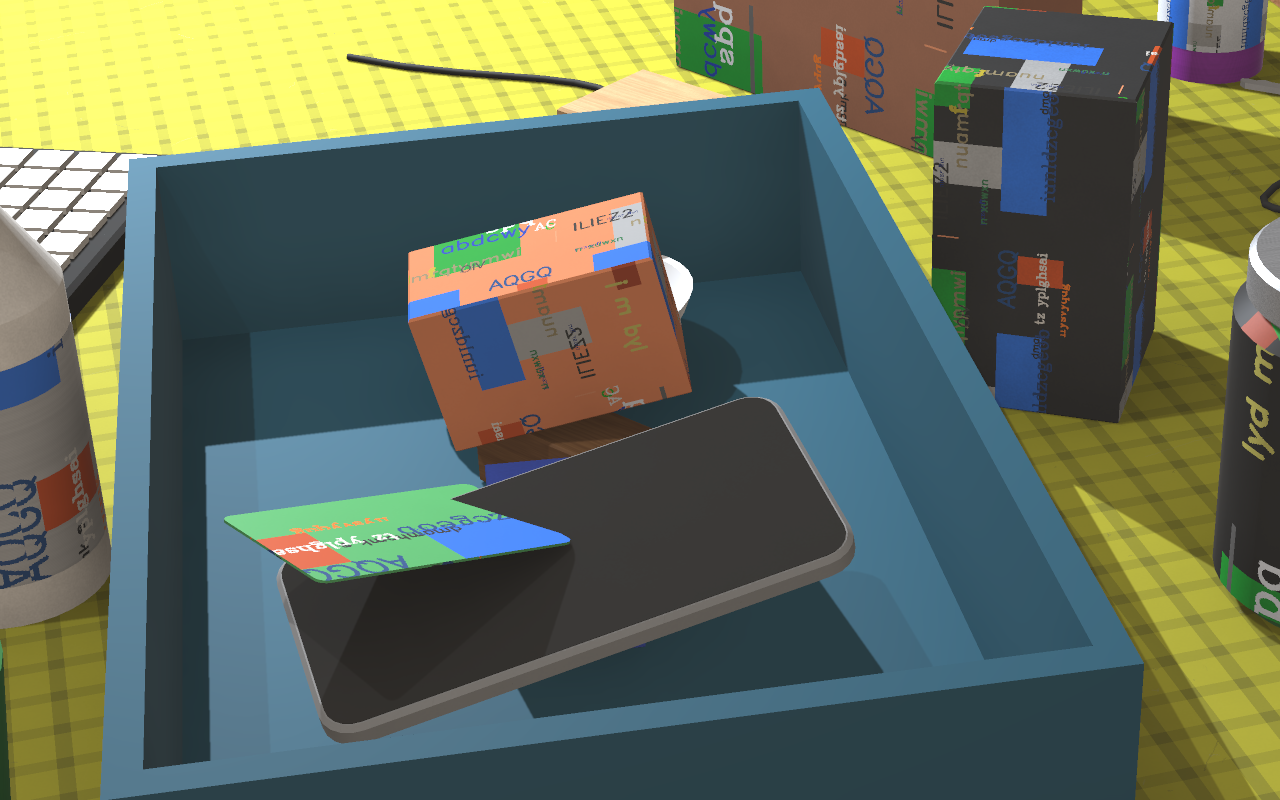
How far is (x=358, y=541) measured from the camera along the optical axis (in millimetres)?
714

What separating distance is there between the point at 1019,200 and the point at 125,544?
328 mm

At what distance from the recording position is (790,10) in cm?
111.3

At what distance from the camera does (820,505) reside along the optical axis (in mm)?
731

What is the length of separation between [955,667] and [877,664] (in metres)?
0.12

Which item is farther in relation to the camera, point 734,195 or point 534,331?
point 734,195

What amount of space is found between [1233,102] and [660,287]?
1.374 feet

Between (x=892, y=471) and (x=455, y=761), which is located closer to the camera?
(x=455, y=761)

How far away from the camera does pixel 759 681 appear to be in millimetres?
760

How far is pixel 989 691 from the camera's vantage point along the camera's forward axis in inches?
25.03

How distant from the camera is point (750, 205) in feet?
3.20

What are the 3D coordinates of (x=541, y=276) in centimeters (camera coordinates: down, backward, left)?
(-3.9, -80.4, 3.1)

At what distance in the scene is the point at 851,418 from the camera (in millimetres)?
892

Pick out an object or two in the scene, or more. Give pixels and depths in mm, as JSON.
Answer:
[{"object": "box", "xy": [547, 322], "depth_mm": 808}, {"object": "phone", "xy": [587, 598], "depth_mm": 718}]

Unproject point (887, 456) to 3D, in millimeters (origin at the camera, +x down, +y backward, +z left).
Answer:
(19, -869, -85)

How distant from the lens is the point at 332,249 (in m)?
0.96

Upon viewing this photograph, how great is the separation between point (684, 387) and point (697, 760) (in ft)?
0.71

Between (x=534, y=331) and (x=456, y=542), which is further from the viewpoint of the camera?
(x=534, y=331)
